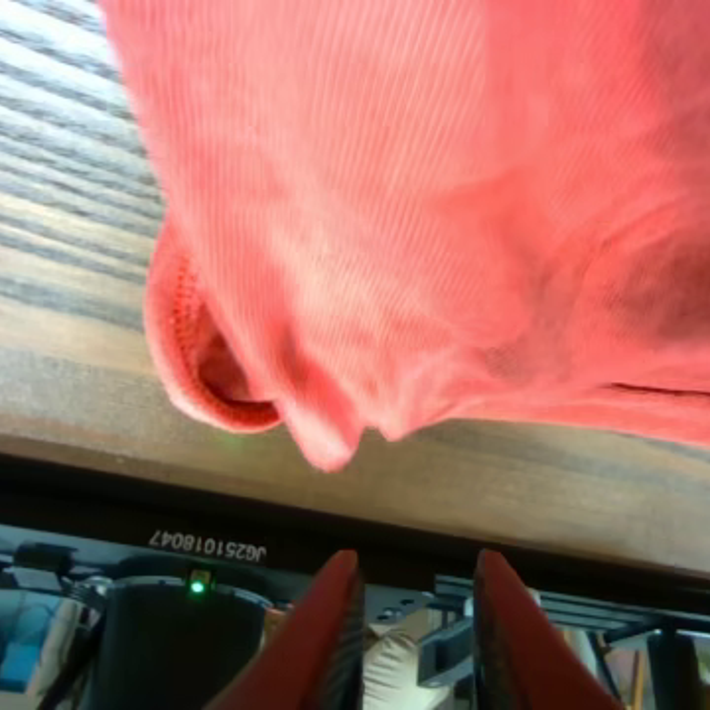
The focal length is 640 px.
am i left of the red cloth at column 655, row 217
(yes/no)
Yes
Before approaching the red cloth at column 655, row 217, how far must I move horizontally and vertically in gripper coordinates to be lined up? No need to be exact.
0.05 metres right; 0.04 metres up
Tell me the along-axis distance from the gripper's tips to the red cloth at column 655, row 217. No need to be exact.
0.06 metres
